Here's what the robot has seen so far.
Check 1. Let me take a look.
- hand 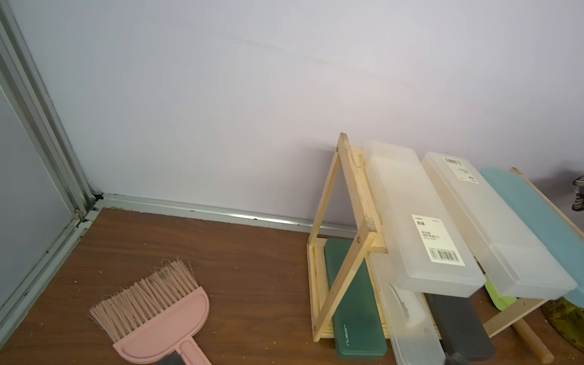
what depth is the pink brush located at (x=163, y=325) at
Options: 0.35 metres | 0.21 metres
0.35 metres
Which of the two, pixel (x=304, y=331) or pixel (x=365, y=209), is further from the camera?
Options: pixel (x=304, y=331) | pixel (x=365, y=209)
pixel (x=304, y=331)
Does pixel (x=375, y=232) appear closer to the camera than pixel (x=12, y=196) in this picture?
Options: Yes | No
Yes
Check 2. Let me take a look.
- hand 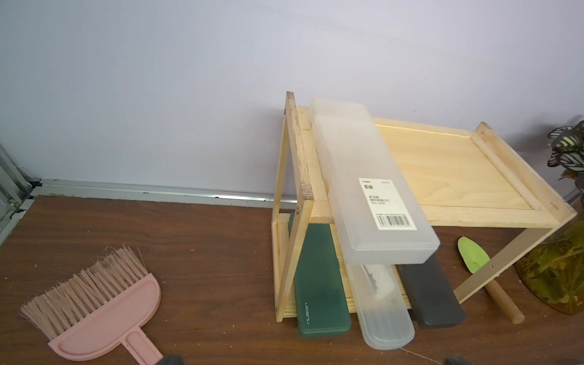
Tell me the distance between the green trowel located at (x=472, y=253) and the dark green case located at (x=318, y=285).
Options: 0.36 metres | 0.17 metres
0.36 metres
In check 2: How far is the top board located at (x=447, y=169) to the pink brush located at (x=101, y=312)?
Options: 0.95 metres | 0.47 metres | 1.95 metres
0.47 metres
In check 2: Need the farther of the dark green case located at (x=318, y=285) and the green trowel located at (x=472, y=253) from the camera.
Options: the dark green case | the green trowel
the green trowel
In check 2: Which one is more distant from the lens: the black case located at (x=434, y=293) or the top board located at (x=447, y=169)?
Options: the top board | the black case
the black case
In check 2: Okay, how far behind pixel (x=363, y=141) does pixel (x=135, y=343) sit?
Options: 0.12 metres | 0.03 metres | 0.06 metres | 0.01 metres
0.06 metres
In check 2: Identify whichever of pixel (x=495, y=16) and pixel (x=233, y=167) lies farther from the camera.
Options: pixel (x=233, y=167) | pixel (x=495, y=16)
pixel (x=233, y=167)
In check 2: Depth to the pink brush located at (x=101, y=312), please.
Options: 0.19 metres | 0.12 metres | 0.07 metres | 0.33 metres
0.33 metres
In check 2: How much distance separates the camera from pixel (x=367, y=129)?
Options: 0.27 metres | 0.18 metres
0.27 metres
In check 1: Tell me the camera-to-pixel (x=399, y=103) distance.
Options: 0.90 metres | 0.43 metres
0.43 metres
